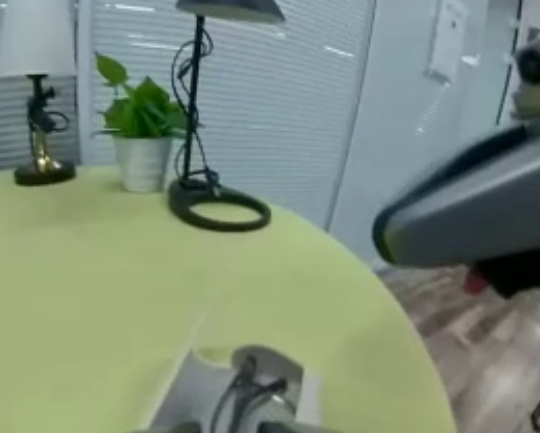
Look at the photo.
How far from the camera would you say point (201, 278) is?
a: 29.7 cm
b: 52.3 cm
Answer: a: 29.7 cm
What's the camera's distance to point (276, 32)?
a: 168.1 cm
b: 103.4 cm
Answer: b: 103.4 cm
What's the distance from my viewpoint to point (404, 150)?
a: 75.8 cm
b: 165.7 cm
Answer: b: 165.7 cm
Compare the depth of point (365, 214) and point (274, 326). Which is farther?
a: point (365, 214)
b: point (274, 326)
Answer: a: point (365, 214)
